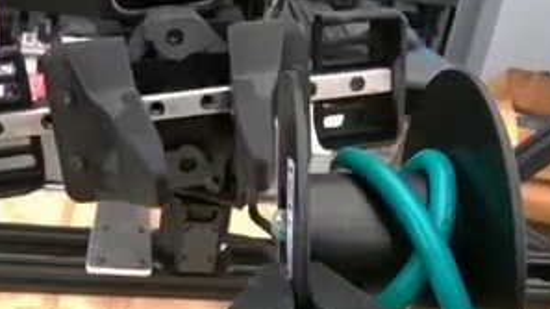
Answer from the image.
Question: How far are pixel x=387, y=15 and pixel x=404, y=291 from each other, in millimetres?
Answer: 149

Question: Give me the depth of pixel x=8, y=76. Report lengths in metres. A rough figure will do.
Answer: 0.22

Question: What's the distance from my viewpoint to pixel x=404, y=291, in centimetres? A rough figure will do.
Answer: 12

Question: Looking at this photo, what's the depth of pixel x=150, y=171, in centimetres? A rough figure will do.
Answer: 16

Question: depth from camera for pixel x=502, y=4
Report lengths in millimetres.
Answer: 1516

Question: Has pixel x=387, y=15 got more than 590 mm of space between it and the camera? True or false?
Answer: false

